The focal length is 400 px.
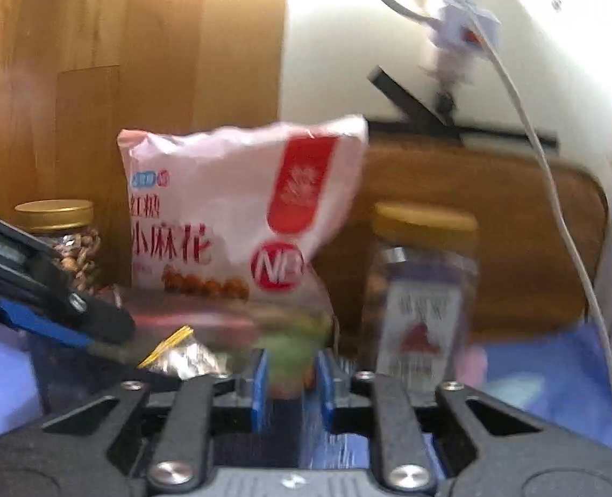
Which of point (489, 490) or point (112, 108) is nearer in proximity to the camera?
point (489, 490)

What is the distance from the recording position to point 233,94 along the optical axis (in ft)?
1.253

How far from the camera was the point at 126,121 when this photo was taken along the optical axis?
388mm

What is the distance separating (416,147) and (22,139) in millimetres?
460

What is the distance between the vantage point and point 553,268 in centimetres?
39.2

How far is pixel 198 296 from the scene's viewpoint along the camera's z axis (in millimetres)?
331

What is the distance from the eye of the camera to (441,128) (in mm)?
377

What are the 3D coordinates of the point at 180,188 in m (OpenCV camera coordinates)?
(-0.108, -0.052, 0.335)

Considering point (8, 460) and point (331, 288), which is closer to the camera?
point (8, 460)

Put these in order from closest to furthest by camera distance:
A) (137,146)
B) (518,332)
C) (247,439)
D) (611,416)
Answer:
(247,439) < (611,416) < (137,146) < (518,332)

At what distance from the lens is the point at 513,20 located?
1.161 feet

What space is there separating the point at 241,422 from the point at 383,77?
370mm

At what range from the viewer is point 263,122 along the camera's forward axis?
39.0 centimetres

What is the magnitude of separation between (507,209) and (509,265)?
6.0 cm

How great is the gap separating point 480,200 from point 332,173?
0.514 ft

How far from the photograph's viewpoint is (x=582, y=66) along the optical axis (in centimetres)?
35.9

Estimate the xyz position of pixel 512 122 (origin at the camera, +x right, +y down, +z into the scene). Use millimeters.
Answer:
(222, -137, 375)

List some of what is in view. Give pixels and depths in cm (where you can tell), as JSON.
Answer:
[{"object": "tin", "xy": [215, 316]}, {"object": "white cable", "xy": [573, 247]}, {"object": "wooden board", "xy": [489, 236], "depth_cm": 38.2}]
